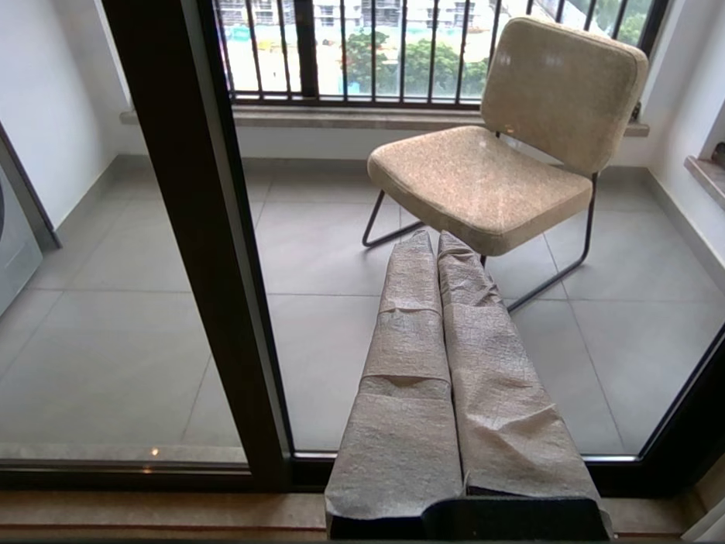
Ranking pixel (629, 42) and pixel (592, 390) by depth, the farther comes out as pixel (629, 42).
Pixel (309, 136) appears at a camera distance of 2.24 meters.
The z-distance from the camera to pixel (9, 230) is 1.68 meters.
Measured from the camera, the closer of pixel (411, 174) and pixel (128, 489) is pixel (128, 489).
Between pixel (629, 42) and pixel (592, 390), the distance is 1.49 meters.
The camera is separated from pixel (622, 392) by 1.41 meters.
